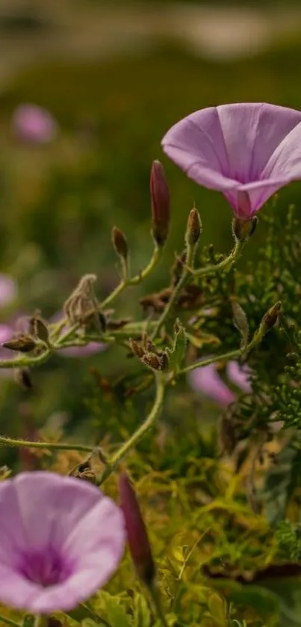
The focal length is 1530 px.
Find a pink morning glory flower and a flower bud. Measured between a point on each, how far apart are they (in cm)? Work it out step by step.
Pink morning glory flower: at (216, 384), depth ≈ 52.2 cm
Flower bud: at (136, 532), depth ≈ 33.9 cm
Offset across the image ≈ 3.5 cm
Depth offset = 52.2 - 33.9 = 18.3 cm
Straight-line distance = √(offset across the image² + depth offset²) = √(3.5² + 18.3²) = 18.6 cm
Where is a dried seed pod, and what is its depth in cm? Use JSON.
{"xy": [193, 228], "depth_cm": 41.4}
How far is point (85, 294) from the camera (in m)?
0.433
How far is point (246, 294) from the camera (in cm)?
45.2
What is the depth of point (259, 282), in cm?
45.7
